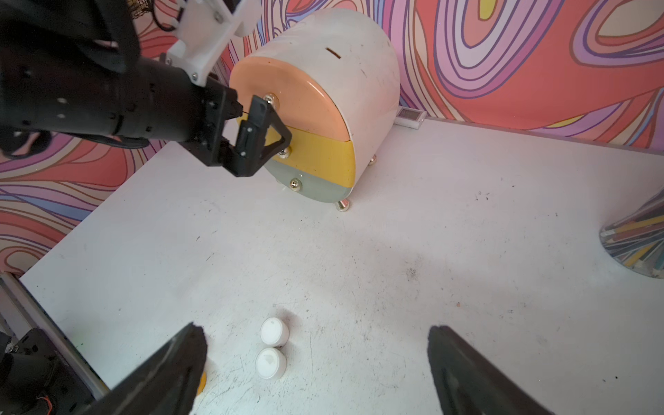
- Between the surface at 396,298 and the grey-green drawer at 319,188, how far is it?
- approx 8.1 inches
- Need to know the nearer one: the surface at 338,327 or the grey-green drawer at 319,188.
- The surface at 338,327 is nearer.
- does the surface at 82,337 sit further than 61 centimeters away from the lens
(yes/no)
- no
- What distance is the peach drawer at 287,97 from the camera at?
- The camera is 12.1 inches from the peach drawer at 287,97.
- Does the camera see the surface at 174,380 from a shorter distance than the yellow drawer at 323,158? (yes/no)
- yes
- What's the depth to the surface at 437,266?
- It's roughly 14.4 inches from the lens.
